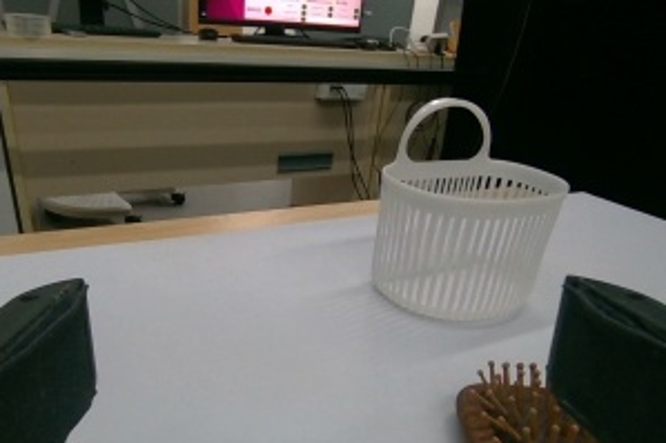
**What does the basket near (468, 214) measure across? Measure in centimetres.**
around 12 centimetres

